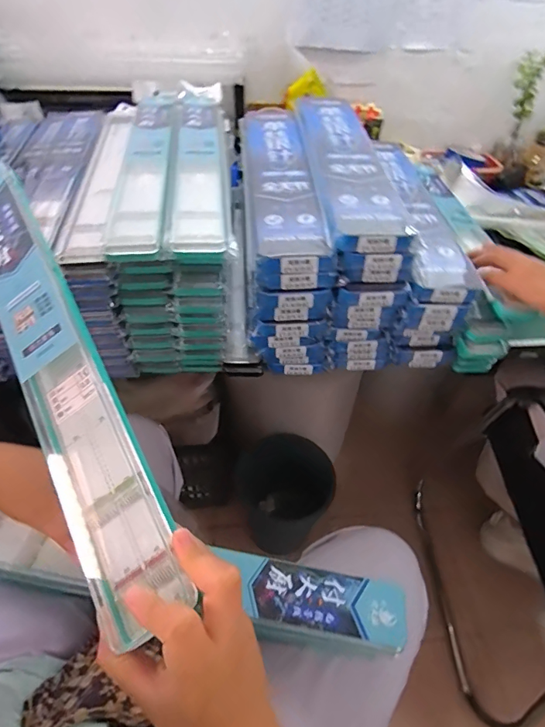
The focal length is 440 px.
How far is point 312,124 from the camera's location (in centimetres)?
70.5

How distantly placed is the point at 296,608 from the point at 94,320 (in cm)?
38.7

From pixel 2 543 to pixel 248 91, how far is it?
3.023ft

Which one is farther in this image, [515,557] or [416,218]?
[515,557]

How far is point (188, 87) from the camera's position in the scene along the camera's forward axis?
753mm

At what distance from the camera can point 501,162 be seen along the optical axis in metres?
1.01

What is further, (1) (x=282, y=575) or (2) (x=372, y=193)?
(2) (x=372, y=193)

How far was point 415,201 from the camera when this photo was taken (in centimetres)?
66.8

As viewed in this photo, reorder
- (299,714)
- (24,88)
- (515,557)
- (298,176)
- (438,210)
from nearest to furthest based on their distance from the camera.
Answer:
(299,714) → (298,176) → (438,210) → (24,88) → (515,557)

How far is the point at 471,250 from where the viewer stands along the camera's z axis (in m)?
0.61

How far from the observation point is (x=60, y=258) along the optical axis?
18.91 inches

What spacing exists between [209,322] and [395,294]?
0.23 metres

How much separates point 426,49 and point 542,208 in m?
0.42

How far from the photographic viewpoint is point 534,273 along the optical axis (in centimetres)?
53.6

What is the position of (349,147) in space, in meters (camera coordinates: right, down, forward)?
(0.108, -0.303, 0.622)

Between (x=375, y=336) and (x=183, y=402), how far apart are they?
2.107 feet

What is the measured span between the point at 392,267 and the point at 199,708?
433 mm

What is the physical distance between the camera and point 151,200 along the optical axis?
20.62 inches

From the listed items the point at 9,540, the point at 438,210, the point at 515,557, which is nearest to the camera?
the point at 9,540

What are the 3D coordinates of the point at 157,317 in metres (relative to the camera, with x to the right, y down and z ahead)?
(-0.140, -0.056, 0.539)

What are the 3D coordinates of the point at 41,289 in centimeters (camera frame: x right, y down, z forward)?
(-18.6, -6.0, 35.6)

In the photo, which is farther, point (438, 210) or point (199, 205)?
point (438, 210)

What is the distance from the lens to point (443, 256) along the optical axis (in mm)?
570
